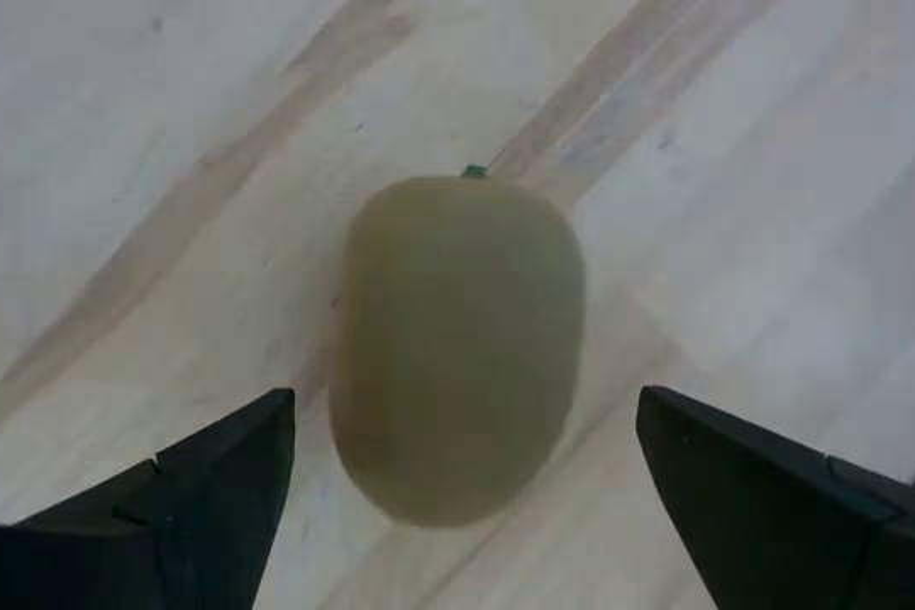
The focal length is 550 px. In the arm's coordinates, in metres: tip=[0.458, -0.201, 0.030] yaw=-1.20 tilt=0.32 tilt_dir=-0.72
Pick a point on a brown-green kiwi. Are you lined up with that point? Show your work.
Brown-green kiwi: pixel (458, 344)
Going straight down, the gripper lands at: (465, 406)
Error right in the picture ≈ -0.007 m
Error up in the picture ≈ 0.017 m
Picture right, in the arm's axes = (cos(yaw), sin(yaw)) = (cos(-1.20), sin(-1.20)) = (0.362, -0.932)
Picture up, in the arm's axes = (-sin(yaw), cos(yaw)) = (0.932, 0.362)
Move = error right × picture right + error up × picture up = -0.007 × (0.362, -0.932) + 0.017 × (0.932, 0.362) = (0.013, 0.013) m
New position = tip + move = (0.458, -0.201) + (0.013, 0.013) = (0.471, -0.188) m
Distance to move = √(0.013² + 0.013²) = 0.018 m
Lined up (within 0.02 m)? 0.018 < 0.02, so yes
